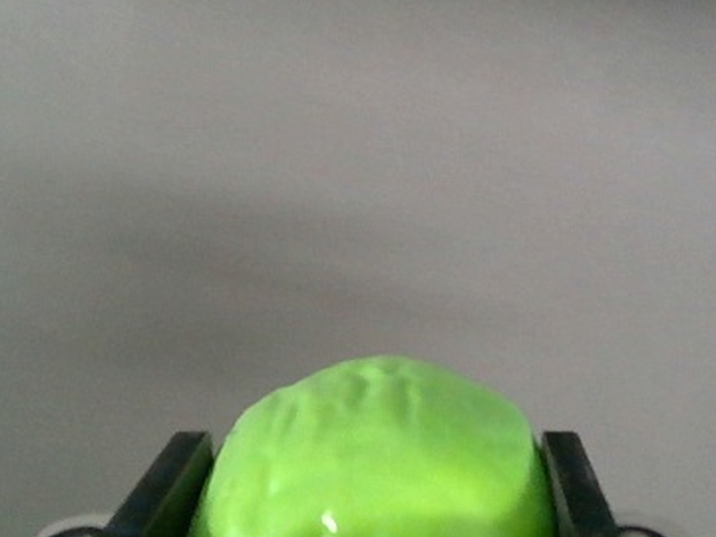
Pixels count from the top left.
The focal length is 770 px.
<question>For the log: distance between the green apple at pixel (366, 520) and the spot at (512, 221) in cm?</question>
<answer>37 centimeters</answer>
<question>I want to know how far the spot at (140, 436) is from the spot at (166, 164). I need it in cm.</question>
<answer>19 centimeters</answer>
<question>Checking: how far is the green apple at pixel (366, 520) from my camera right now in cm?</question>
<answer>13 centimeters</answer>
